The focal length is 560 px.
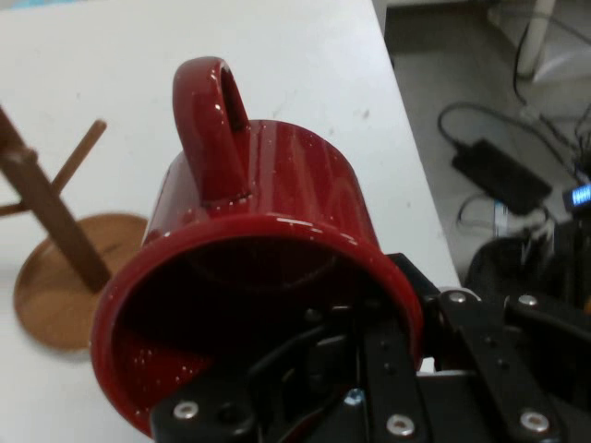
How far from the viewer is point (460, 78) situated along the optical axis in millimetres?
1392

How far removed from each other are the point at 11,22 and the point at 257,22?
1.116 ft

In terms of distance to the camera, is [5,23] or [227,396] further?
[5,23]

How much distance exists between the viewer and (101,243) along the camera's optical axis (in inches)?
20.80

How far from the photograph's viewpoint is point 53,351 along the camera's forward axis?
488 millimetres

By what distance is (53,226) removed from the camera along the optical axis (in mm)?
419

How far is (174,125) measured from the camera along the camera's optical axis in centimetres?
64.2

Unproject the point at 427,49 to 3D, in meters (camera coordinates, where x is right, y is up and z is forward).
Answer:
(0.341, 0.447, 1.464)

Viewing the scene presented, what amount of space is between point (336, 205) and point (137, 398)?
79mm

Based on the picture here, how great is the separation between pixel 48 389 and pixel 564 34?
49.29 inches

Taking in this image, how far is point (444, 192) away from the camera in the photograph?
1.215 meters

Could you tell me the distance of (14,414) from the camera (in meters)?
0.459

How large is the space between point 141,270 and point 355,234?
52 mm

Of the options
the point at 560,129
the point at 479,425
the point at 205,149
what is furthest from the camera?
the point at 560,129

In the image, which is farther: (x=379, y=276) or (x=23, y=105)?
(x=23, y=105)

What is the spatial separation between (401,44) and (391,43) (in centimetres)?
2.4

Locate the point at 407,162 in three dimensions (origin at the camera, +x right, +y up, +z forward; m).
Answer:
(0.114, 0.059, 0.573)

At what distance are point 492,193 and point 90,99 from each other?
0.849 metres

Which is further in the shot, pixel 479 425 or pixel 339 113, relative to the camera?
pixel 339 113

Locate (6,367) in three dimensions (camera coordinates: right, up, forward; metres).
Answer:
(-0.248, -0.126, 0.483)

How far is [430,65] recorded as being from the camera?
142.5 centimetres

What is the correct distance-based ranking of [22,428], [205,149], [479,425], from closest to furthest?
[479,425], [205,149], [22,428]

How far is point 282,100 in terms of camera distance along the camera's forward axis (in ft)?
2.111
